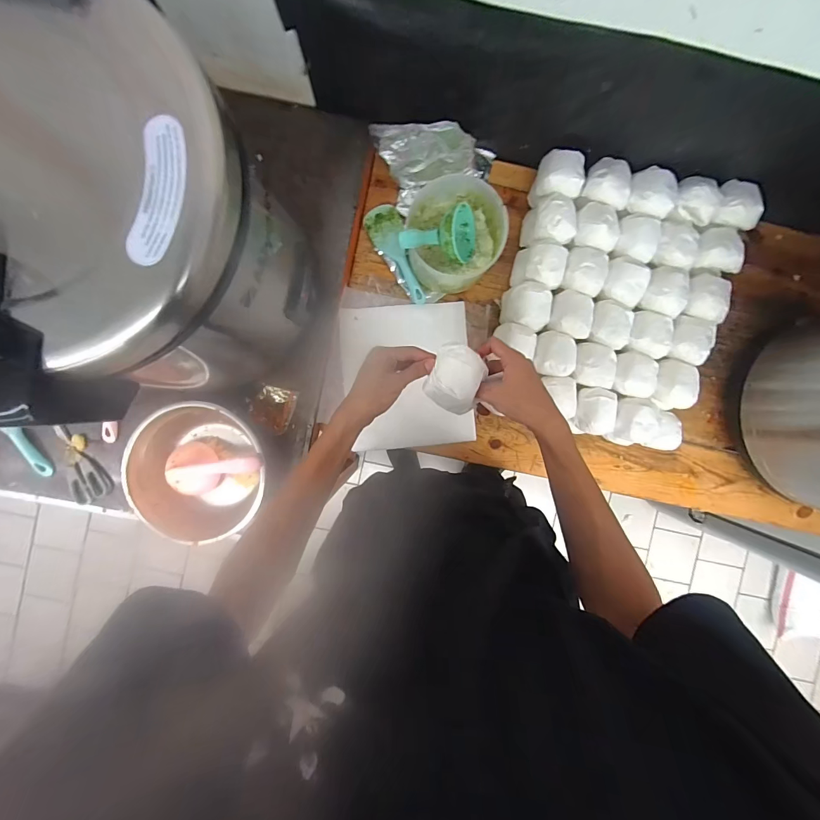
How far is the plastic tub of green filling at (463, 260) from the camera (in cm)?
65.1
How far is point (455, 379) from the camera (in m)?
0.454
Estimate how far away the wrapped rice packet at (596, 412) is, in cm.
65.9
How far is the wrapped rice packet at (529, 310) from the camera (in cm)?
66.8
